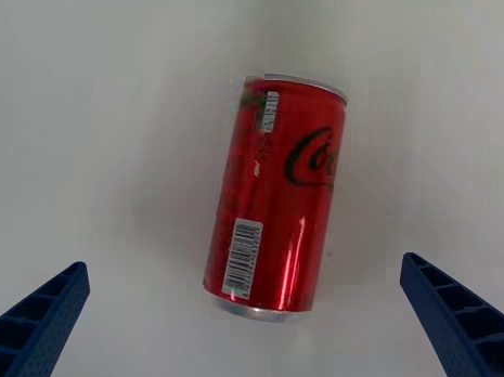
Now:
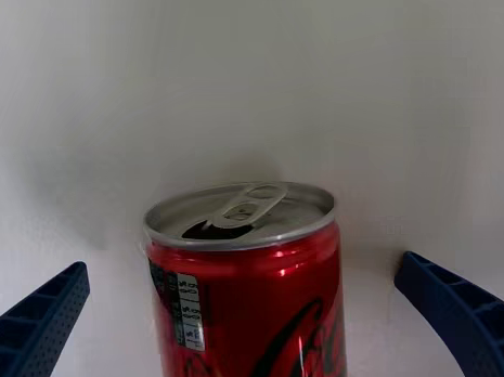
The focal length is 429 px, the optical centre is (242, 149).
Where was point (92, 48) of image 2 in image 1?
[229, 11]
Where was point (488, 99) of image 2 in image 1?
[433, 89]
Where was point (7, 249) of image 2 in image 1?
[125, 112]
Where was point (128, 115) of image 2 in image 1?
[237, 51]
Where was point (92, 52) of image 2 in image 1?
[228, 13]
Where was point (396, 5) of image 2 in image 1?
[396, 33]
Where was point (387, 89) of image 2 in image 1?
[383, 72]
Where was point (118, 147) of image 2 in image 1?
[224, 67]
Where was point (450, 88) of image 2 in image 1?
[415, 79]
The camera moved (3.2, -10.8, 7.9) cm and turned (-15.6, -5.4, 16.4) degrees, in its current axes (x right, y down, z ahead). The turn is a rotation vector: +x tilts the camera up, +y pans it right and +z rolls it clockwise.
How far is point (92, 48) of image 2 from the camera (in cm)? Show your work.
Same point in image 1: (229, 11)
Lens distortion: small
With the camera's turn undone = (229, 11) rotated by (15.6, 5.4, -16.4) degrees = (208, -127)
Parallax in y = -127 - 48 = -175 px
Pixels from centre = -127 - 149 = -276 px
Depth = (focal length * move down - pixels from centre * move ahead) / parallax = (429 * (-10.8) - (-276) * 7.9) / (-175) = (-4633.2 - (-2180.4)) / (-175) = -2452.8 / (-175) = 14.0 cm
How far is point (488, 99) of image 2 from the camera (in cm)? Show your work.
Same point in image 1: (433, 89)
Lens distortion: small
With the camera's turn undone = (433, 89) rotated by (15.6, 5.4, -16.4) degrees = (459, -111)
Parallax in y = -111 - 99 = -210 px
Pixels from centre = -111 - 149 = -260 px
Depth = (focal length * move down - pixels from centre * move ahead) / parallax = (429 * (-10.8) - (-260) * 7.9) / (-210) = (-4633.2 - (-2054)) / (-210) = -2579.2 / (-210) = 12.3 cm
